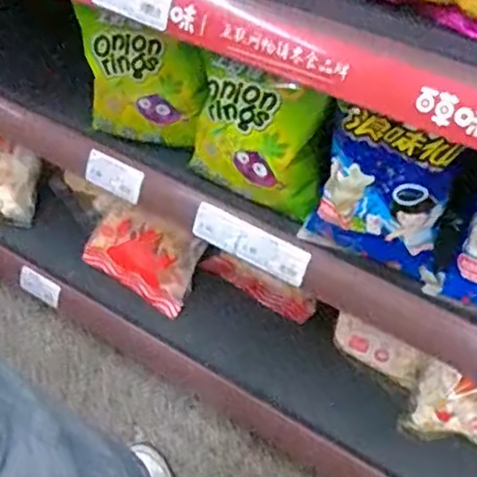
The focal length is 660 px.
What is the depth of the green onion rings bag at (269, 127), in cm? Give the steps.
Edge pixels: (197, 119), (325, 168)
Actual size ≈ 13.3 cm
Size in the image = sqrt((325 - 197)^2 + (168 - 119)^2) = 137 px
Distance = focal length * actual size / size in the image = 660 * 13.3 / 137 = 64.1 cm
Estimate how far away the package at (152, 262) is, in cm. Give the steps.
Edge pixels: (91, 232), (191, 285)
Actual size ≈ 17.7 cm
Size in the image = sqrt((191 - 91)^2 + (285 - 232)^2) = 113 px
Distance = focal length * actual size / size in the image = 660 * 17.7 / 113 = 103.4 cm
